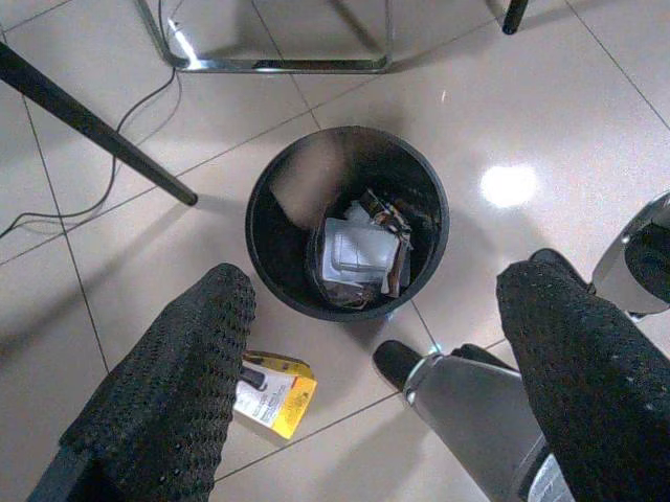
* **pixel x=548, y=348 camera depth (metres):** 0.081
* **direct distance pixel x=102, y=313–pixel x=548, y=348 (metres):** 0.879
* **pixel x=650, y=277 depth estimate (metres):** 0.406
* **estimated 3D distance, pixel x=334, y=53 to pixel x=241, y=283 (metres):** 0.885
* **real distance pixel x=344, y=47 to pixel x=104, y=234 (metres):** 0.613
